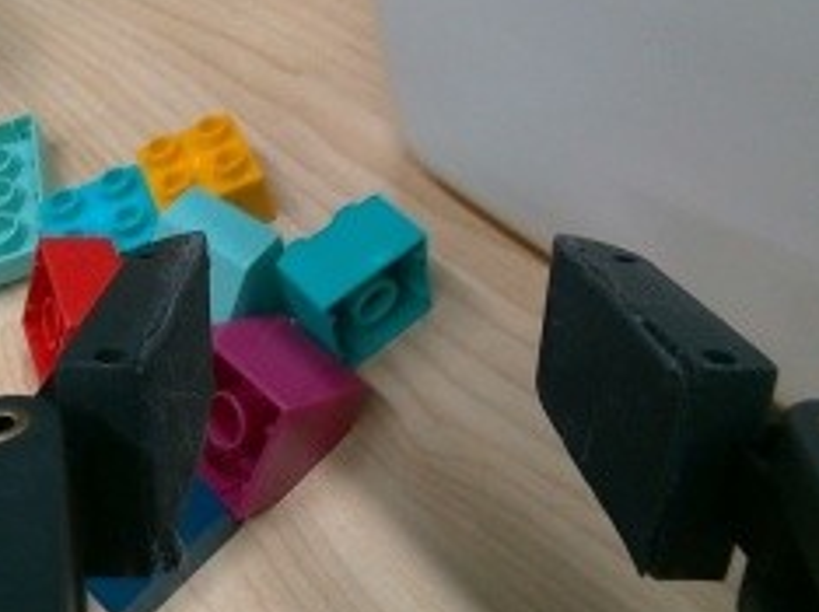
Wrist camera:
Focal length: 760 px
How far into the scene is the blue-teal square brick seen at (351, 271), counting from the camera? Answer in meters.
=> Close to 0.175 meters.
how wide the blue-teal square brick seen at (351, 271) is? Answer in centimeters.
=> 3.4 centimeters or so.
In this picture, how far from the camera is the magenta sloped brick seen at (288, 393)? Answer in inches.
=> That's 6.4 inches.
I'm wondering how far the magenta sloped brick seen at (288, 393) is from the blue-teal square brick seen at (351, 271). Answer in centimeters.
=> Around 3.2 centimeters, point to point.
